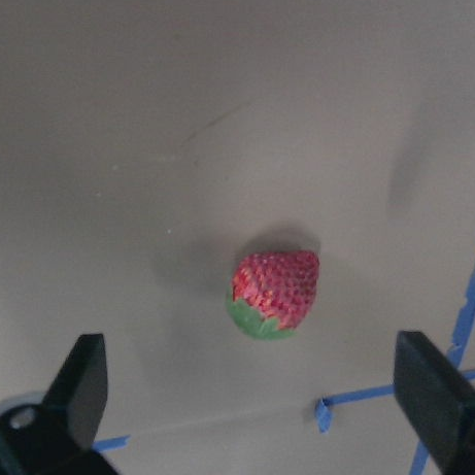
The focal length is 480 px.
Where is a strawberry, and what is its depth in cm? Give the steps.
Location: (271, 297)
Edges: (228, 294), (315, 294)
Apparent span = 315 - 228 = 87 px
True span ≈ 3.3 cm
Depth = focal length × true span / apparent span = 480 × 3.3 / 87 = 18.2 cm
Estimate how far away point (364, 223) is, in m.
0.186
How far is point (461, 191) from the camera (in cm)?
18.2
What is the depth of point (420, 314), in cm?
22.5
